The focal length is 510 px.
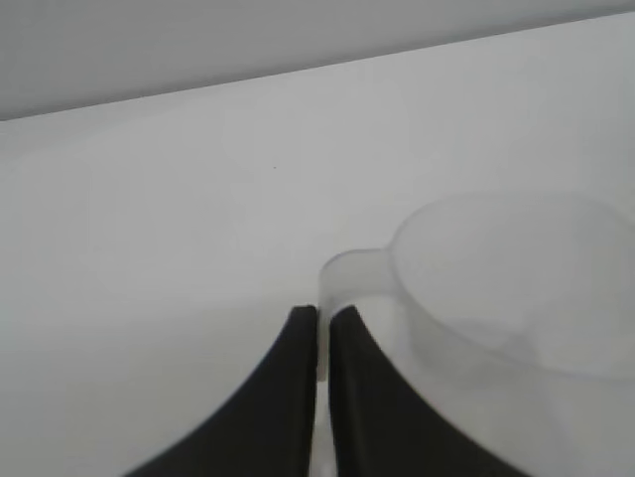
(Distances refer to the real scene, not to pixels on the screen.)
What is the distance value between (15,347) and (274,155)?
16.2 cm

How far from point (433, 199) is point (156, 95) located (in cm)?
23.6

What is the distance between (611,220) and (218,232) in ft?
0.605

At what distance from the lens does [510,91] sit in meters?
0.312

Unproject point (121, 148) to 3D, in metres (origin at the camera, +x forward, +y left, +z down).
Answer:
(0.339, 0.133, -0.051)

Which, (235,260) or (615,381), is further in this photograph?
(235,260)

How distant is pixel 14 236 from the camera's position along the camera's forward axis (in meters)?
0.295

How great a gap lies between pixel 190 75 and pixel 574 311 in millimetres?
307

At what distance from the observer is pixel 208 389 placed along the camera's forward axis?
196 mm

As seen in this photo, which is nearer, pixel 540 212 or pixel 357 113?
pixel 540 212

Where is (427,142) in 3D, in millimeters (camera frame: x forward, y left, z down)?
(287, -58, -47)

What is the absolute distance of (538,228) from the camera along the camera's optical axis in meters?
0.234

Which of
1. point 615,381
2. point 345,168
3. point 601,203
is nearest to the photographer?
point 615,381

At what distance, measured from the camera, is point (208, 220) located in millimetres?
270

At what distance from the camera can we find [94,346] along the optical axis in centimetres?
22.3

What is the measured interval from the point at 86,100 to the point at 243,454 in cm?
39.3

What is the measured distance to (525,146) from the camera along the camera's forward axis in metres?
0.270

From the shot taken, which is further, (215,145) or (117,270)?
(215,145)

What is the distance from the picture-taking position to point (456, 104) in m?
0.310

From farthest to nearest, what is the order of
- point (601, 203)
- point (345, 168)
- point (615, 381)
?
1. point (345, 168)
2. point (601, 203)
3. point (615, 381)

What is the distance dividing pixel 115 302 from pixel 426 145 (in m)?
0.180

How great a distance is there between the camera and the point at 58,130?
1.222 feet

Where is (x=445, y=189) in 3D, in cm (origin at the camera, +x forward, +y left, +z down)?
(25.6, -6.1, -1.8)
